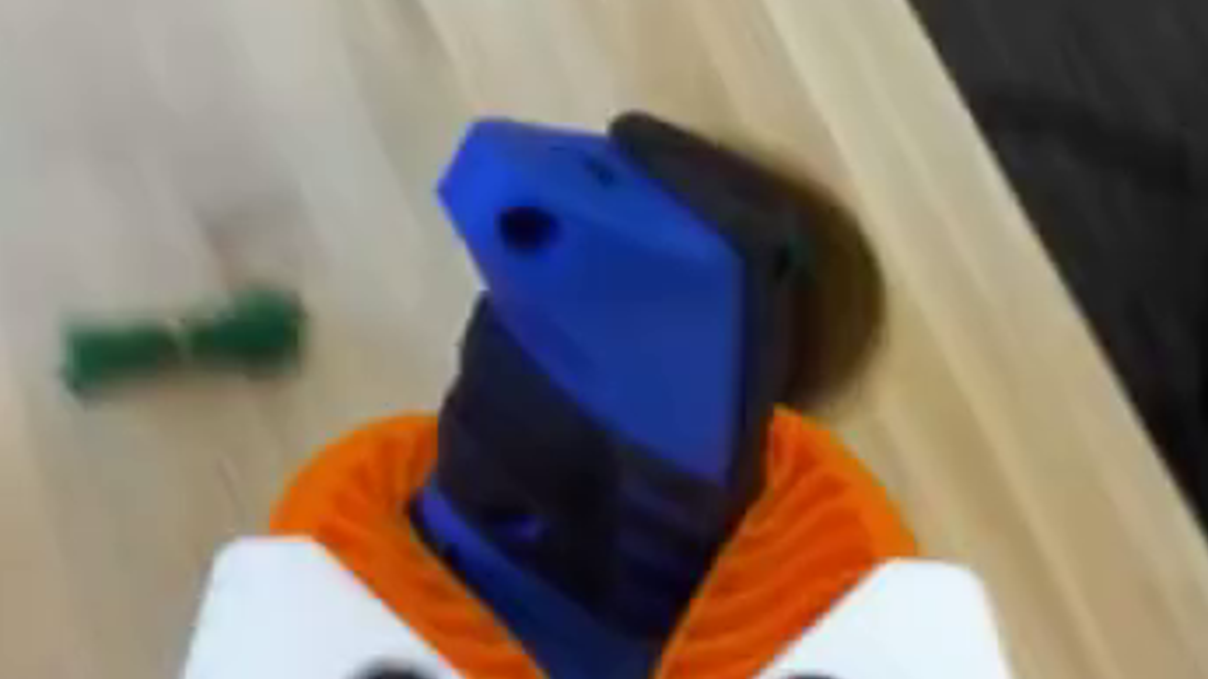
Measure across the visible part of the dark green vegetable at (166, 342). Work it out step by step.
Real span ≈ 9.9 cm
Edge pixels: (64, 356), (307, 324)
Apparent span = sqrt((307 - 64)^2 + (356 - 324)^2) = 245 px
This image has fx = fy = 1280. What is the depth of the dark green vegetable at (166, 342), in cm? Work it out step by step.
Distance from the camera = focal length * real span / apparent span = 1280 * 9.9 / 245 = 51.7 cm
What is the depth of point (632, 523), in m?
0.160
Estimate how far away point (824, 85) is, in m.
0.681
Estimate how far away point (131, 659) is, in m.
0.506
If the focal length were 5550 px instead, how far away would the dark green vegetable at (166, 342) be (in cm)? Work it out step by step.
Distance from the camera = focal length * real span / apparent span = 5550 * 9.9 / 245 = 224.3 cm
